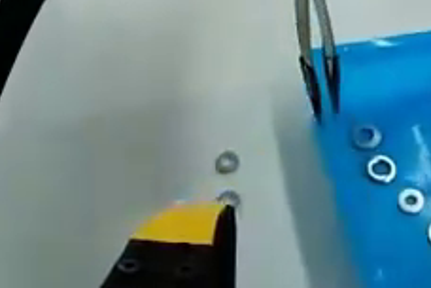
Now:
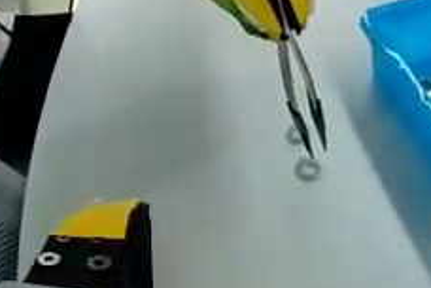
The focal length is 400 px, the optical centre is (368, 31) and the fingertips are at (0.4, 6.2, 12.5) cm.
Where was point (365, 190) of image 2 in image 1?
[278, 237]
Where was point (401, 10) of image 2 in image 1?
[360, 51]
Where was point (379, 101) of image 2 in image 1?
[310, 144]
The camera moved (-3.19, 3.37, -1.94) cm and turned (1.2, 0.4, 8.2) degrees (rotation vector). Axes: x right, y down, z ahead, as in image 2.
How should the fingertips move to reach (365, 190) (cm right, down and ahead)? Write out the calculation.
Match in image 1: (278, 237)
Lens distortion: too large to triangulate
Depth by eye ~ 20.9 cm
Right of the camera ~ -0.2 cm
Down from the camera ~ 8.8 cm
From the fingertips = (right, down, depth) - fingertips = (-0.2, 8.8, 20.9) - (0.4, 6.2, 12.5) = (-0.6, 2.6, 8.4) cm
Would the fingertips close on that exact spot? no
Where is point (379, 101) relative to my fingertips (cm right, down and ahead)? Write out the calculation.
Match in image 1: (310, 144)
Lens distortion: small
Corrected for the turn = (310, 144) rotated by (-1.2, -0.4, -8.2) degrees = (324, 161)
Parallax in y = 161 - 101 = 60 px
Pixels from centre = 161 - 31 = 130 px
Depth = (focal length * move down - pixels from centre * move ahead) / parallax = (400 * 3.37 - 130 * (-1.94)) / 60 = (1348 - (-252.2)) / 60 = 1600.2 / 60 = 26.7 cm
Right of the camera = (x - centre x) * depth / focal length = (379 - 368) * 26.7 / 400 = 0.7 cm
Down from the camera = (y - centre y) * depth / focal length = (101 - 31) * 26.7 / 400 = 4.7 cm
From the fingertips = (right, down, depth) - fingertips = (0.7, 4.7, 26.7) - (0.4, 6.2, 12.5) = (0.3, -1.5, 14.2) cm
Would the fingertips close on that exact spot? no
